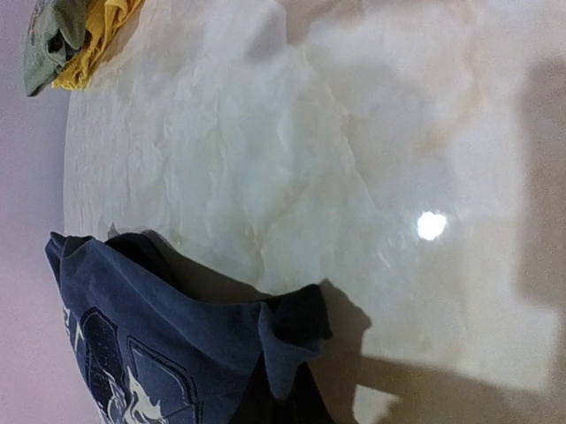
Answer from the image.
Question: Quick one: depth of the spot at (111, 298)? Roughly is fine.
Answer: 14 cm

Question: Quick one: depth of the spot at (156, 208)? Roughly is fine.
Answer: 16 cm

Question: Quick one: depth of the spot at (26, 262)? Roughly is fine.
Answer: 40 cm

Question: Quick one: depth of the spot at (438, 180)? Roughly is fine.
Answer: 6 cm

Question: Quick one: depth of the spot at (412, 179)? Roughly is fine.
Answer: 7 cm

